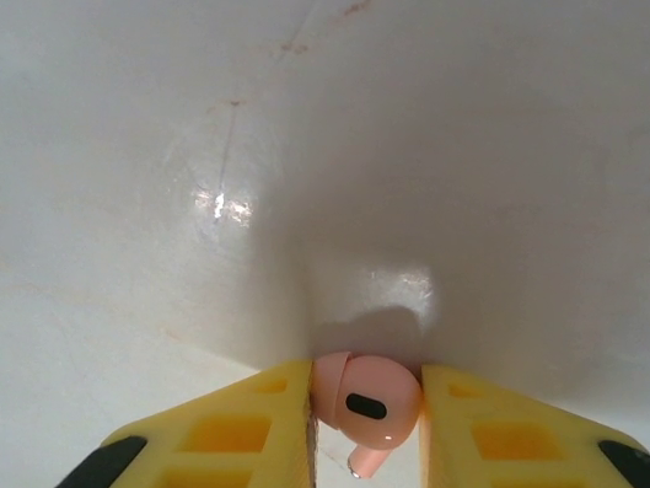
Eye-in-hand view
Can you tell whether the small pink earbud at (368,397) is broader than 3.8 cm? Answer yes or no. no
